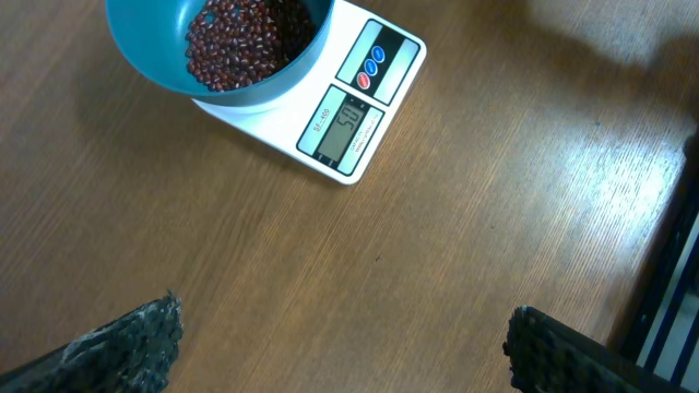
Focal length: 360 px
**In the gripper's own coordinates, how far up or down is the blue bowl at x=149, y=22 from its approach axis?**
3 inches up

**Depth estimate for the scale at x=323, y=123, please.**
12 inches

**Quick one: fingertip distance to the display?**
10 inches

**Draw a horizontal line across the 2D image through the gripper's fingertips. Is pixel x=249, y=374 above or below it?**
below

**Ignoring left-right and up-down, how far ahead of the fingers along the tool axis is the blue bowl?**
10 inches

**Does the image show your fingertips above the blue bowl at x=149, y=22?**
no

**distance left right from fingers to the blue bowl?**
6 inches to the left

